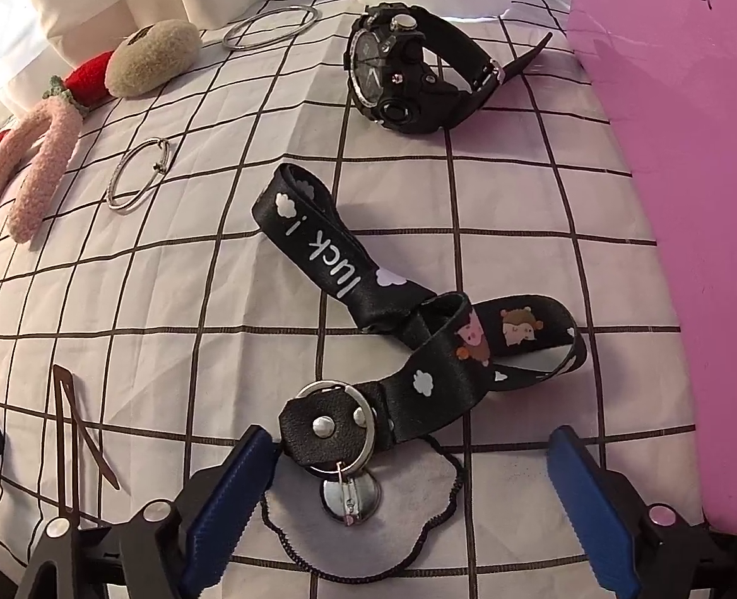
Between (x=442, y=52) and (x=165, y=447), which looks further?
(x=442, y=52)

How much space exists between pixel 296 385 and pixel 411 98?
0.12m

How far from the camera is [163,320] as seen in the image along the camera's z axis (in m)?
0.14

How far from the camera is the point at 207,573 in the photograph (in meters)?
0.06

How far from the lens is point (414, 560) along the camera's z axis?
9.5cm

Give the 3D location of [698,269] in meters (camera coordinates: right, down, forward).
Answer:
(0.112, -0.014, 0.097)

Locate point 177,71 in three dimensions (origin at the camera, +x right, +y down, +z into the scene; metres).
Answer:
(-0.137, -0.162, 0.215)

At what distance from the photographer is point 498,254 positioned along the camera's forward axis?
137 millimetres

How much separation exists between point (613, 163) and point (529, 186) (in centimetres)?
5.3

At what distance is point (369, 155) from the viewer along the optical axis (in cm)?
16.3

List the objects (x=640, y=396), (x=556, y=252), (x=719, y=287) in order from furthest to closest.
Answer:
(x=556, y=252) → (x=640, y=396) → (x=719, y=287)

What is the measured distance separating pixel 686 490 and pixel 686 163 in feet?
0.39

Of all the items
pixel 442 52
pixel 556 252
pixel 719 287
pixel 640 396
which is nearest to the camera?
pixel 719 287

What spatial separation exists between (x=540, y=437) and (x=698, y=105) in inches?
4.87

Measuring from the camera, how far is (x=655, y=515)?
55 mm

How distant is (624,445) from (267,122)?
20.9 centimetres

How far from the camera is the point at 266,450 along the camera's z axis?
0.10 metres

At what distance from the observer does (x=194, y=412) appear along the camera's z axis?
122 mm

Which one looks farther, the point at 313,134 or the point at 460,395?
the point at 313,134

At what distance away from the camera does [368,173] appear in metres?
0.16

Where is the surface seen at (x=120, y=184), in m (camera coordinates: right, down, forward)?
(-0.142, -0.068, 0.181)

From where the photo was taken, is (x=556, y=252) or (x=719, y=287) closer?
(x=719, y=287)

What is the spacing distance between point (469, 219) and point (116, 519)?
18.0cm
